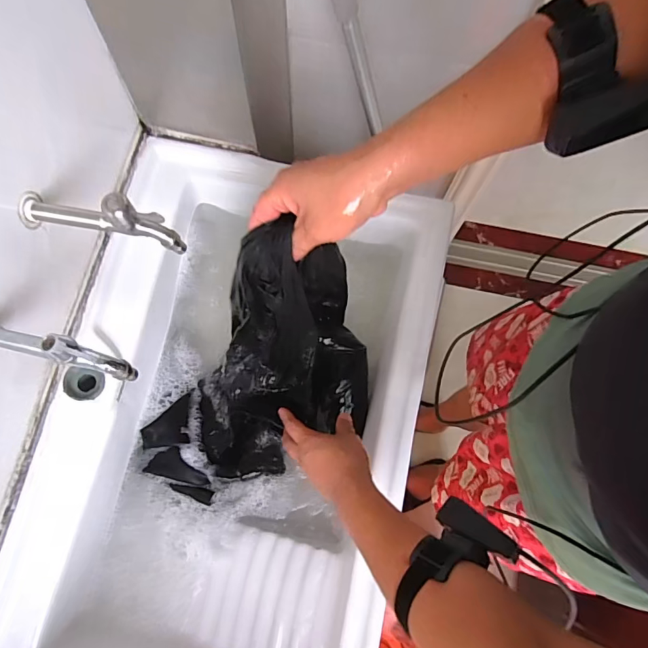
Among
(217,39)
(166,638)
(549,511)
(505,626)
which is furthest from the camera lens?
(217,39)

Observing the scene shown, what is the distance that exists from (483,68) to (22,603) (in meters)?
0.840

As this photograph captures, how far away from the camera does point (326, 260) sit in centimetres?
46.7

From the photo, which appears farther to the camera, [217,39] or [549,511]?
[217,39]

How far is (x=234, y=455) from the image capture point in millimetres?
682

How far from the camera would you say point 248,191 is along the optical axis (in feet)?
2.433

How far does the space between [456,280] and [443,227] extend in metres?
0.872

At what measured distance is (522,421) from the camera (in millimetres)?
532

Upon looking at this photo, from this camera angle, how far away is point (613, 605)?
1.534 feet

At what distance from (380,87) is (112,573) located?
0.879 meters

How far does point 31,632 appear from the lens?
0.541 meters

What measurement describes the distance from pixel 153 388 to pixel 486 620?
576 millimetres

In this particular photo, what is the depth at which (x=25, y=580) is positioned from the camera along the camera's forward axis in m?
0.596

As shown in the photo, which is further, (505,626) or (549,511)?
(549,511)

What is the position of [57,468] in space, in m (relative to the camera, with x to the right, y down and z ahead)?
(-0.471, 0.256, 0.724)

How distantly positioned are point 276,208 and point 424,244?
41.8cm

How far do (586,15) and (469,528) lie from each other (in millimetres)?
396

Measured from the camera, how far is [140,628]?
0.595 metres

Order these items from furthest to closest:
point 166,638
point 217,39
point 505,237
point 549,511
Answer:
point 505,237 → point 217,39 → point 166,638 → point 549,511

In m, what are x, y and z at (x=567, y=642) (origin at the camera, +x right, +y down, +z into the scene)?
(0.168, 0.220, 0.288)

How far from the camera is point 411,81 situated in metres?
0.768

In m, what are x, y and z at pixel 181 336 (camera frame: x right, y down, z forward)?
(-0.244, 0.024, 0.732)

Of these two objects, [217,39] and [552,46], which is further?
[217,39]
